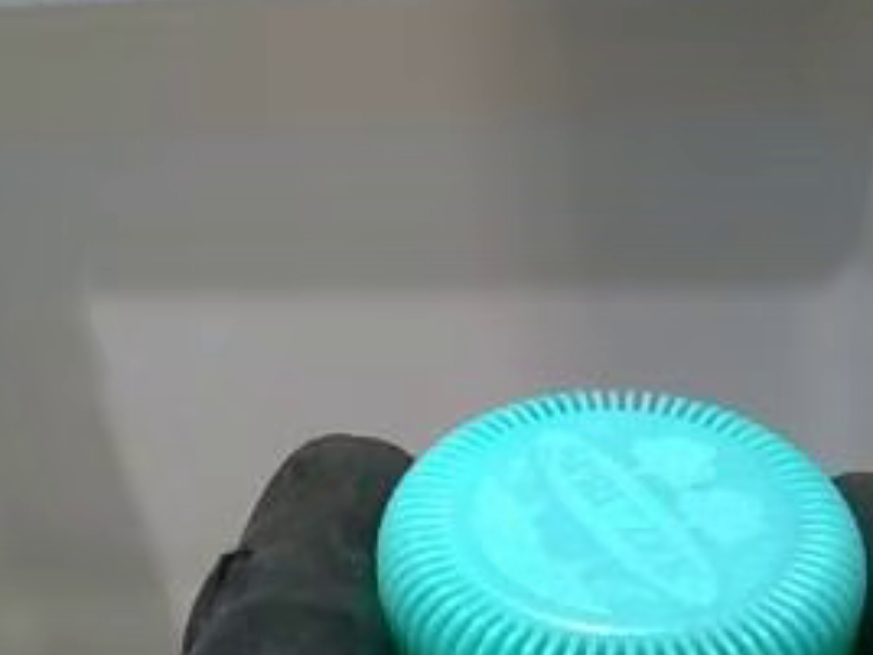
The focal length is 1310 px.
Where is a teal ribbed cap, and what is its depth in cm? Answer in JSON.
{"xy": [620, 575], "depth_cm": 7.6}
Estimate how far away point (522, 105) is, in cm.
33.1
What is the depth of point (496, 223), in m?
0.356
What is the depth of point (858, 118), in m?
0.307
